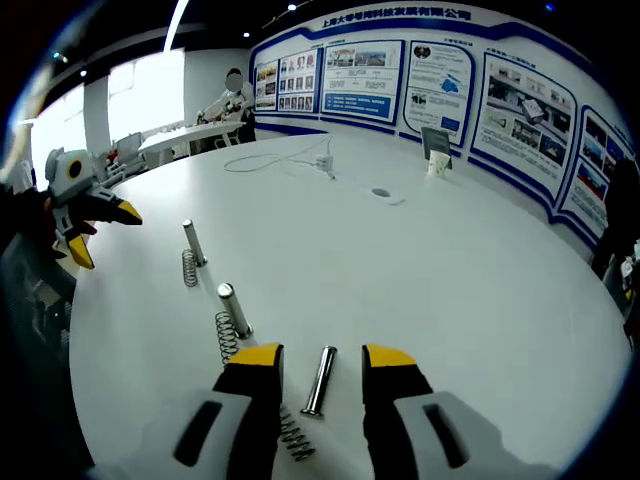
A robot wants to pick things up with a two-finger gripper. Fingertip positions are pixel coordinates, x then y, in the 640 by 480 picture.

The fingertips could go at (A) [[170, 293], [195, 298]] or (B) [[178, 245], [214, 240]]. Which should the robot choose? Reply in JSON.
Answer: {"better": "B", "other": "misses"}

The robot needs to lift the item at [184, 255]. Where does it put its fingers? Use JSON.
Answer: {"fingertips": [[181, 246], [205, 248]]}

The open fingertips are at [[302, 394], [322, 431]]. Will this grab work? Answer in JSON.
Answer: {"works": false, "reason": "slips"}

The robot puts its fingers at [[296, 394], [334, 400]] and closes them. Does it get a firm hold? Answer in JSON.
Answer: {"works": true}

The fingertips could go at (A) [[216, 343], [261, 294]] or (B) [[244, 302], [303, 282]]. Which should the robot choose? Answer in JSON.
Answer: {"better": "A", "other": "finger_hits_object"}

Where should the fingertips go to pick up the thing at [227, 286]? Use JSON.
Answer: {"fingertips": [[229, 332], [238, 298]]}

